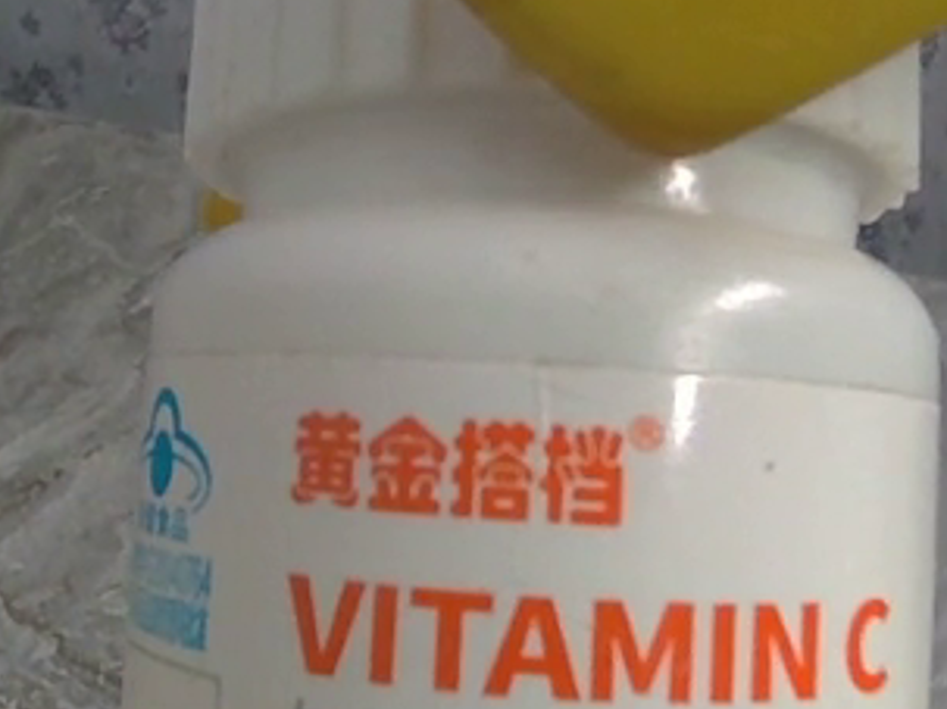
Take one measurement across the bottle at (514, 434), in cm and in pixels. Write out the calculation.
True size ≈ 3.9 cm
Edges: (143, 418), (936, 454)
Apparent size = √((936 − 143)² + (454 − 418)²) = 794 px
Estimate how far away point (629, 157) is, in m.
0.054
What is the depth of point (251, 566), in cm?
5.2
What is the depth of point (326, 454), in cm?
5.1
